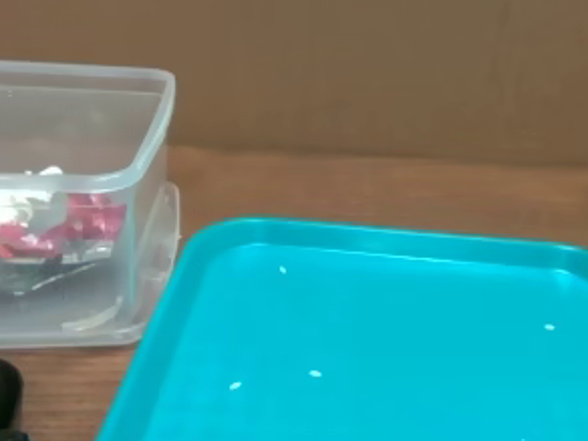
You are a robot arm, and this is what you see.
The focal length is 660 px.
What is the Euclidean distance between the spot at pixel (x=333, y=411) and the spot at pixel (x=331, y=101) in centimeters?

33.6cm

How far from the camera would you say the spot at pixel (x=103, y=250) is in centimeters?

33.5cm

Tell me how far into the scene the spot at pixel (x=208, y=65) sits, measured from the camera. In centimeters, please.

57.8cm

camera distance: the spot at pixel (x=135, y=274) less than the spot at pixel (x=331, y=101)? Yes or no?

yes

